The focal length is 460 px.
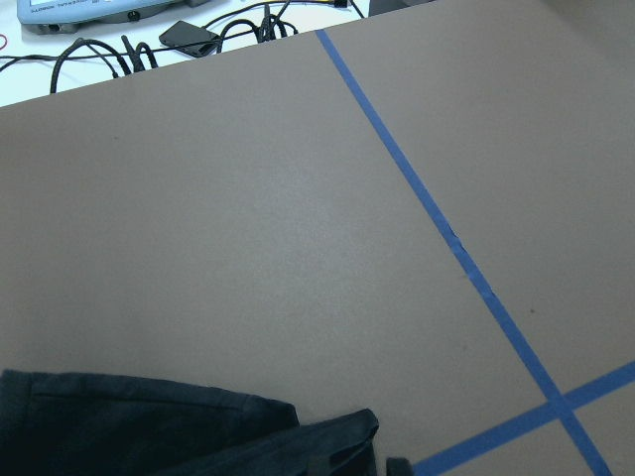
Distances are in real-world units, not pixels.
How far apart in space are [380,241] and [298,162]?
0.099 m

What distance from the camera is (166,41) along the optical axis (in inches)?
24.35

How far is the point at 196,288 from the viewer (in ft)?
1.032

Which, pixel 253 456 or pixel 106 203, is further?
pixel 106 203

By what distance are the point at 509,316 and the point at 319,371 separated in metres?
0.130

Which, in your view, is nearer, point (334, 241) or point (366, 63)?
point (334, 241)

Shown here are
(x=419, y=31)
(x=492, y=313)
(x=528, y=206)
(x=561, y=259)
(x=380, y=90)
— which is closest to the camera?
(x=492, y=313)

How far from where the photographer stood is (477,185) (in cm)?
36.2

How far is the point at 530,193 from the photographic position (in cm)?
35.8

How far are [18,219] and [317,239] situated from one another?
0.742 feet

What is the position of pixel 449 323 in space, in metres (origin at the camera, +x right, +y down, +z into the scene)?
(0.086, 0.057, 0.300)

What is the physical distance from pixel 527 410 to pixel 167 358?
22.1 cm

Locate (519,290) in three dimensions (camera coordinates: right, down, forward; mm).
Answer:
(137, 37, 313)

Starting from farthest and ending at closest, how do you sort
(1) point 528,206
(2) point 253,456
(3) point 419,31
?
1. (3) point 419,31
2. (1) point 528,206
3. (2) point 253,456

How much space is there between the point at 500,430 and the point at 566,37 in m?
0.404

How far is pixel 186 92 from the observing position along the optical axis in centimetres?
42.3

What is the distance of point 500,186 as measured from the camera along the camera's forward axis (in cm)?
36.2

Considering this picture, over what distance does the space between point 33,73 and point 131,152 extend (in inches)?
13.52

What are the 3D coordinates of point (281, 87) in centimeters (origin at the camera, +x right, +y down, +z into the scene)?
(-3.5, -13.8, 42.6)

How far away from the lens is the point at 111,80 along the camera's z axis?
0.431 metres

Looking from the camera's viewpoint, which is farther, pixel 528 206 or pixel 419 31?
pixel 419 31

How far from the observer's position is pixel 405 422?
10.52 inches

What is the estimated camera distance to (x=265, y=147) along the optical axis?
0.386 metres
